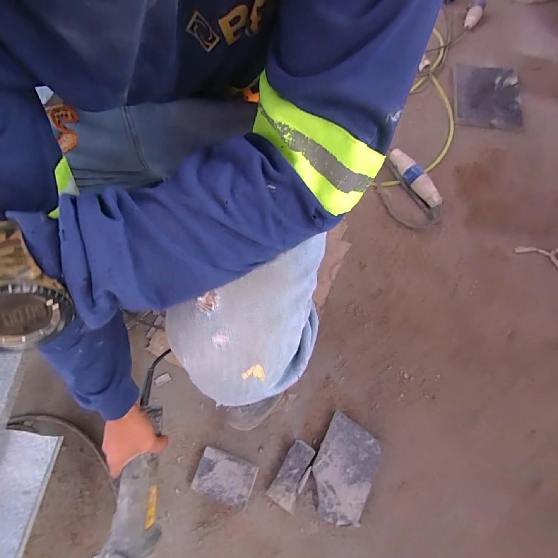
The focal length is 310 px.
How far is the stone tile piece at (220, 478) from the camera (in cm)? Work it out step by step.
Edges: (197, 466), (252, 489)
Real size ≈ 12.1 cm
Size in pixels = sqrt((252 - 197)^2 + (489 - 466)^2) = 60 px
Distance = focal length * real size / size in pixels = 310 * 12.1 / 60 = 62.5 cm
